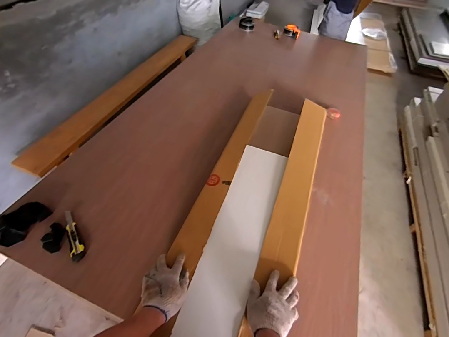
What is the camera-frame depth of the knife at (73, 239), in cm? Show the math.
Edges: (69, 210), (77, 262)
Real size across the view ≈ 17.4 cm
Size in the image = √((77 − 69)² + (262 − 210)²) = 53 px
Focal length ≈ 240 px
Distance = focal length × real size ÷ size in the image = 240 × 17.4 ÷ 53 = 78.8 cm
